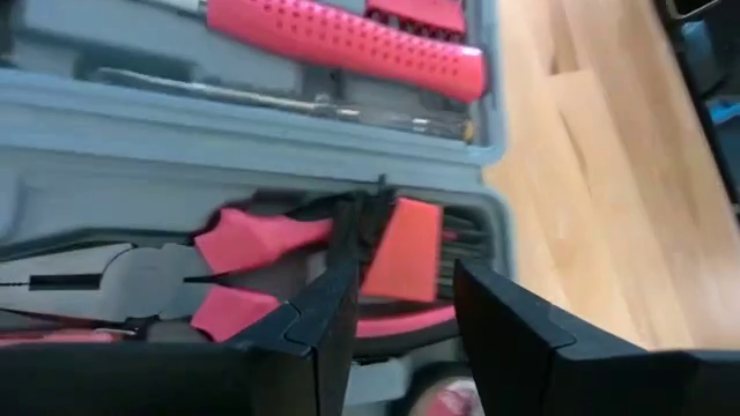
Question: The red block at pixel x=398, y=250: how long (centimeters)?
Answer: roughly 3.8 cm

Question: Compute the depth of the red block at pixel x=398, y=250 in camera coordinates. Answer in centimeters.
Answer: roughly 13.9 cm

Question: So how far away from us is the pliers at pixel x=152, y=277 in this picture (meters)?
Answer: roughly 0.120 m

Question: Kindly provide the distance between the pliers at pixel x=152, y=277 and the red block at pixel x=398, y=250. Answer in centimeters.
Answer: roughly 8.3 cm

